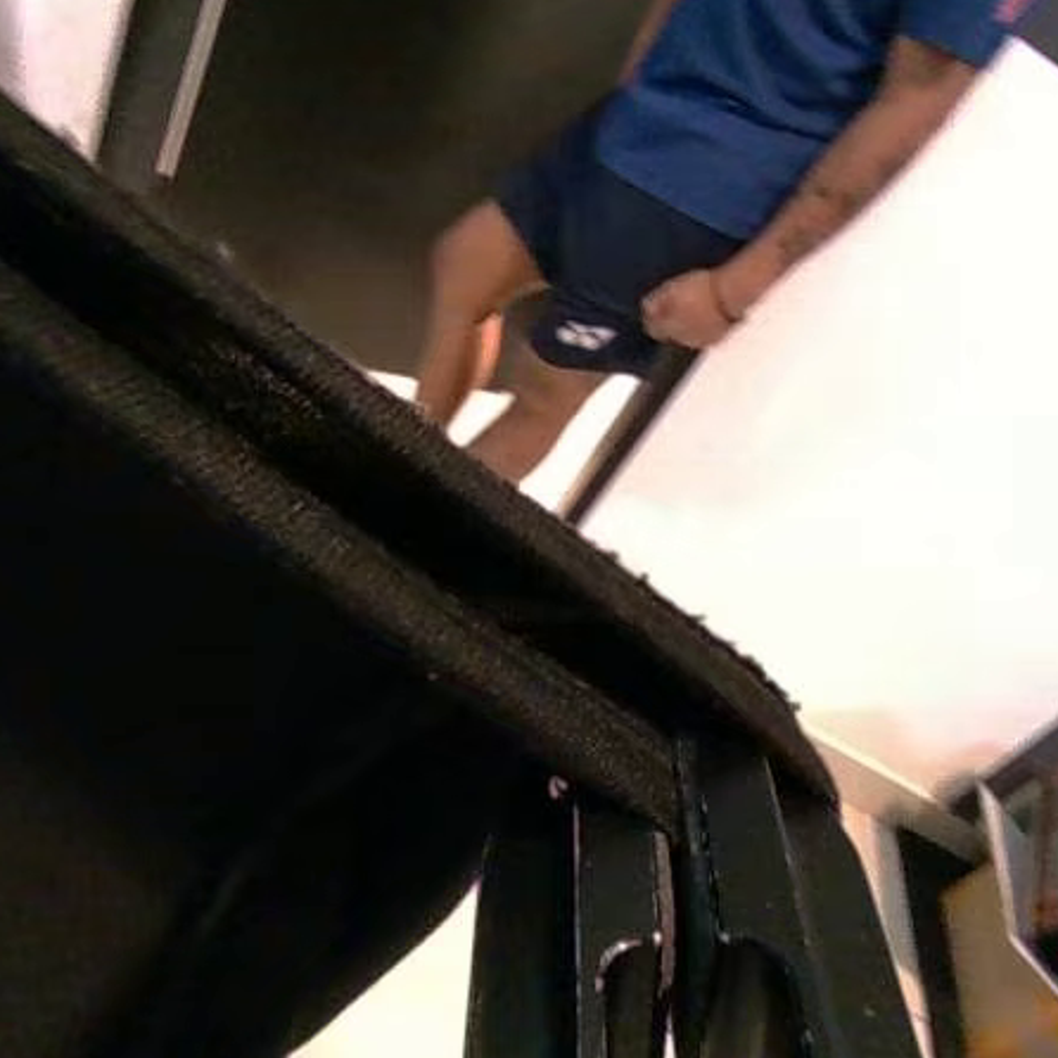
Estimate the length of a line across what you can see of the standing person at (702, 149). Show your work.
Real span ≈ 26.1 cm
Edge pixels: (624, 79), (815, 250)
Apparent span = √((815 − 624)² + (250 − 79)²) = 256 px
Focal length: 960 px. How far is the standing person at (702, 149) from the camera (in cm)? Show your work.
Depth = focal length × real span ÷ apparent span = 960 × 26.1 ÷ 256 = 97.9 cm
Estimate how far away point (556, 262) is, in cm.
108.3
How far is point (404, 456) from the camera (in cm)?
7.5
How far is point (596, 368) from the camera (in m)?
1.122
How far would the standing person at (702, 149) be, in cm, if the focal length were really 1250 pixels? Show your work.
Depth = focal length × real span ÷ apparent span = 1250 × 26.1 ÷ 256 = 127.4 cm
